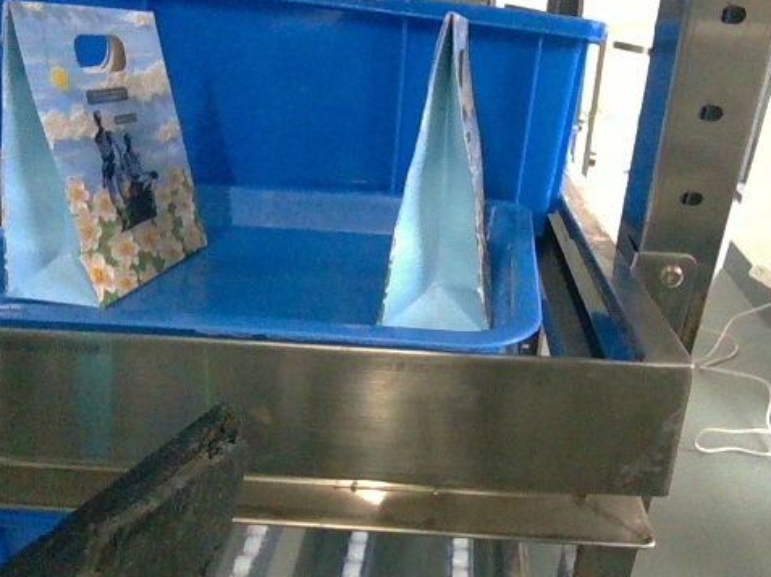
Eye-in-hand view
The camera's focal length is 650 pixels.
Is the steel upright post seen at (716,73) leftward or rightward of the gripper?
Right
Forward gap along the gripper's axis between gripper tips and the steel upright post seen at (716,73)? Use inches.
10.6 inches
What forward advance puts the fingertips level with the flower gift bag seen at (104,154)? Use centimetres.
26.8 centimetres
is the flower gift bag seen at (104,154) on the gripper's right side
Nope
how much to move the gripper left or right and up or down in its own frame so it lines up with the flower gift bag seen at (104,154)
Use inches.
8.2 inches to the left, then 2.0 inches down
